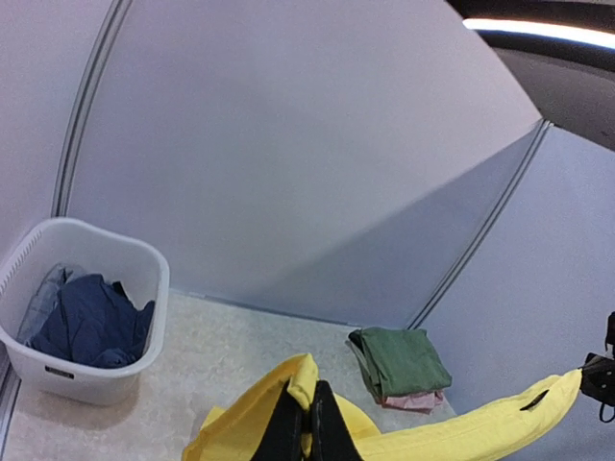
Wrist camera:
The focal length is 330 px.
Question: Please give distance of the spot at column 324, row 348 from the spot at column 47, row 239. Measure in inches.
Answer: approx. 28.9 in

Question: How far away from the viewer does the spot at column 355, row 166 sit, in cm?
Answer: approx. 77.5 cm

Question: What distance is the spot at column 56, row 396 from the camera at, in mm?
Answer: approx. 377 mm

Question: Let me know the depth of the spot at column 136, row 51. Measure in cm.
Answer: approx. 50.9 cm

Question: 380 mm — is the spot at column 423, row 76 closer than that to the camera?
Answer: no

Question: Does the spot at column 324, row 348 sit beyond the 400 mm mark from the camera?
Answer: yes

